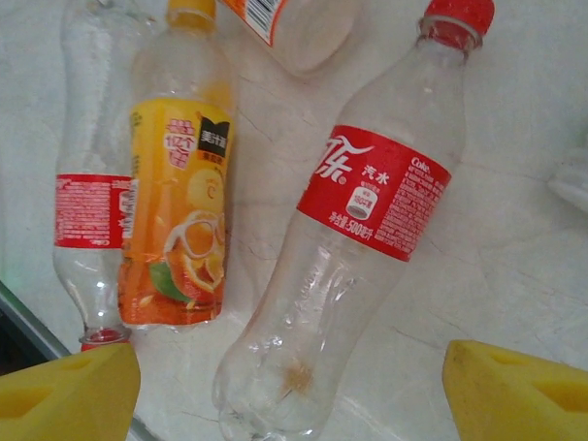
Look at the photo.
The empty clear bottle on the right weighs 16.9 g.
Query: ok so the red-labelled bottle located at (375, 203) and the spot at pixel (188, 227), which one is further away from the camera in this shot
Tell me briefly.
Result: The spot at pixel (188, 227).
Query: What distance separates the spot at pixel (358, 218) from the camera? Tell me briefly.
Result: 163 mm or so.
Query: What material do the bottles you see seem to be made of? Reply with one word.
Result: Plastic
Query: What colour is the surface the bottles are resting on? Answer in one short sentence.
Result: The surface is a pale greyish white.
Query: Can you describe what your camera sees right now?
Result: Several plastic bottles are lying on a pale surface with faint vein-like lines. Some are clear with red labels, and one has an orange and yellow label with fruit on it. Two yellow gripper fingers show at the bottom corners of the view.
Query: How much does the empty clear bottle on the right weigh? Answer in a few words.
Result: It weighs 16.9 g.
